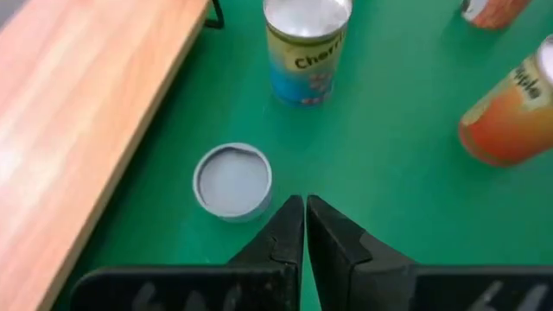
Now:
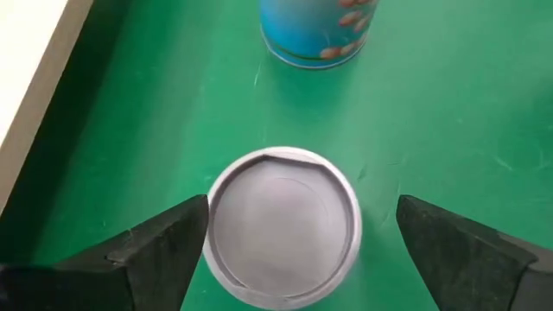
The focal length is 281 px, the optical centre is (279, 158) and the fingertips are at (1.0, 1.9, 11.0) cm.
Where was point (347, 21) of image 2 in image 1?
[315, 86]
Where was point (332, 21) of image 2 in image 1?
[306, 86]
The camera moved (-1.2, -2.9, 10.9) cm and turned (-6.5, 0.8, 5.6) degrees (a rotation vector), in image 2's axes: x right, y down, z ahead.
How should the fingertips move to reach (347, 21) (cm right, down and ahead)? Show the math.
Same point in image 1: (315, 86)
Lens distortion: small
Without the rotation = (315, 86) rotated by (6.5, -0.8, -5.6) degrees = (303, 48)
Disparity in x = 303 − 347 = -44 px
Pixels from centre = 303 − 279 = 24 px
Depth = (focal length × move right − pixels from centre × move ahead) / disparity = (281 × (-1.2) − 24 × 10.9) / (-44) = (-337.2 − 261.6) / (-44) = -598.8 / (-44) = 13.6 cm
Right of the camera = (x − centre x) × depth / focal length = (347 − 279) × 13.6 / 281 = 3.3 cm
Down from the camera = (y − centre y) × depth / focal length = (21 − 158) × 13.6 / 281 = -6.6 cm
From the fingertips = (right, down, depth) − fingertips = (3.3, -6.6, 13.6) − (1.0, 1.9, 11.0) = (2.3, -8.5, 2.6) cm
Would closing now pinch that exact spot? no
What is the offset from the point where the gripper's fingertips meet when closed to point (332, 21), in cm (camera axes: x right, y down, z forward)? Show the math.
Same point in image 1: (306, 86)
Lens distortion: small
Without the rotation = (306, 86) rotated by (6.5, -0.8, -5.6) degrees = (294, 49)
Disparity in x = 294 − 332 = -38 px
Pixels from centre = 294 − 279 = 15 px
Depth = (focal length × move right − pixels from centre × move ahead) / disparity = (281 × (-1.2) − 15 × 10.9) / (-38) = (-337.2 − 163.5) / (-38) = -500.7 / (-38) = 13.2 cm
Right of the camera = (x − centre x) × depth / focal length = (332 − 279) × 13.2 / 281 = 2.5 cm
Down from the camera = (y − centre y) × depth / focal length = (21 − 158) × 13.2 / 281 = -6.4 cm
From the fingertips = (right, down, depth) − fingertips = (2.5, -6.4, 13.2) − (1.0, 1.9, 11.0) = (1.5, -8.3, 2.2) cm
Would closing now pinch that exact spot? no
